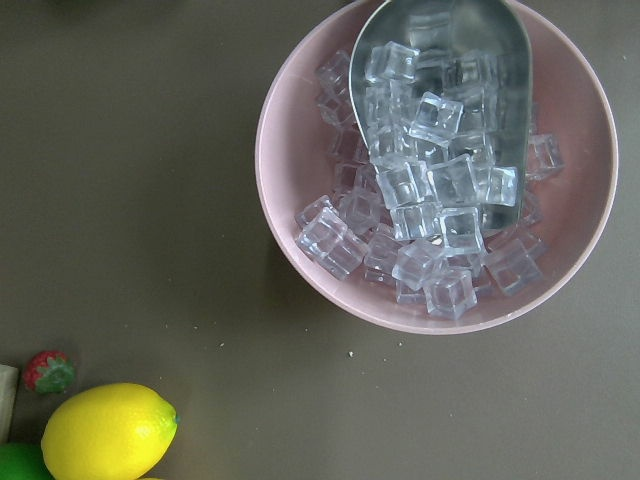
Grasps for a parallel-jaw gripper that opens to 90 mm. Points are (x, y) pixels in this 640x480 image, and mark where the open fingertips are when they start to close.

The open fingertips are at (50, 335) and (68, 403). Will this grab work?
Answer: Yes

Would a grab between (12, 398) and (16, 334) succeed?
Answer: No

